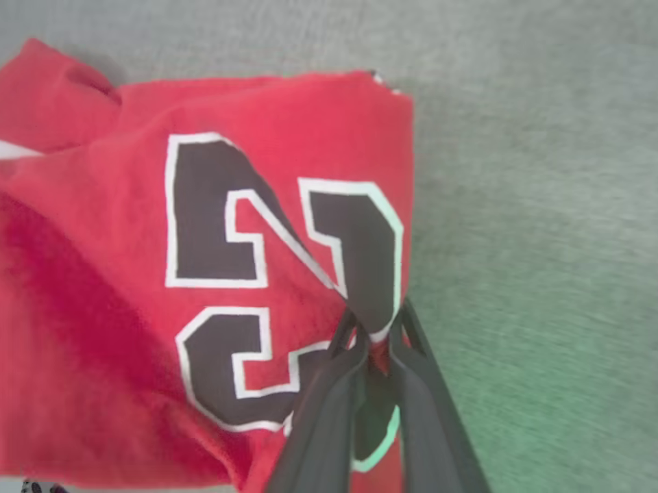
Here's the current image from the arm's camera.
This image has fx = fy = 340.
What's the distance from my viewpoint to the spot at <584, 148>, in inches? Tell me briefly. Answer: Maybe 3.8 inches.
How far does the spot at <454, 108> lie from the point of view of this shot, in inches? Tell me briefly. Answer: Roughly 4.3 inches from the viewpoint.
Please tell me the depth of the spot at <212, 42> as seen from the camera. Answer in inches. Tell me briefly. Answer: Depth: 5.7 inches.
